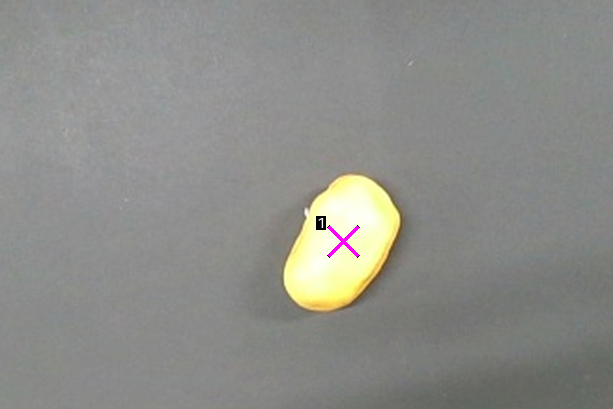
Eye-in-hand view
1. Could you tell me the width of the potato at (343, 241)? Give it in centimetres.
about 6.0 centimeters
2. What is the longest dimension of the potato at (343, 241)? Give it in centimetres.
about 9.4 centimeters
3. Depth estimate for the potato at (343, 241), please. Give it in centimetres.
about 46.4 centimeters
